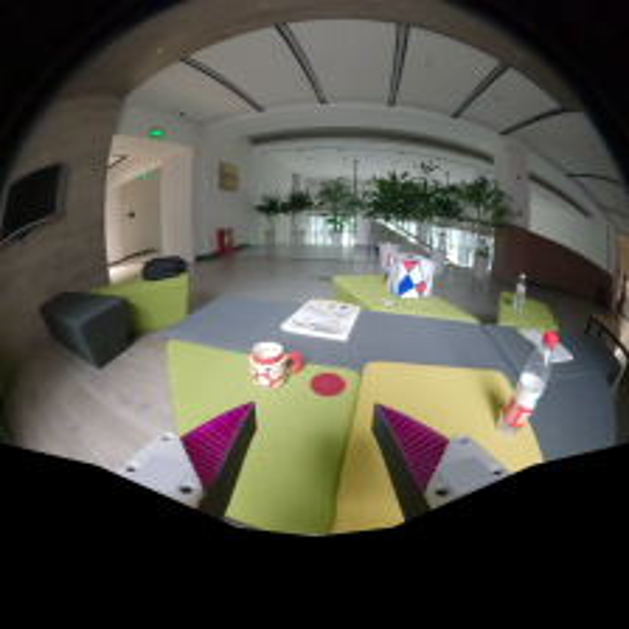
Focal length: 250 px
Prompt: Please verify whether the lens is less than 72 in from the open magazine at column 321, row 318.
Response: yes

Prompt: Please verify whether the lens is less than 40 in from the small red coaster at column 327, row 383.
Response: yes

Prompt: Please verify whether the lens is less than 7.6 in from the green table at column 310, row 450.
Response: no

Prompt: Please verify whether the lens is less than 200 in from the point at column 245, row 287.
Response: yes

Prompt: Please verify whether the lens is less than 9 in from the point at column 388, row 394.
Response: no

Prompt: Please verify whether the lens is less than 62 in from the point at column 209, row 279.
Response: no

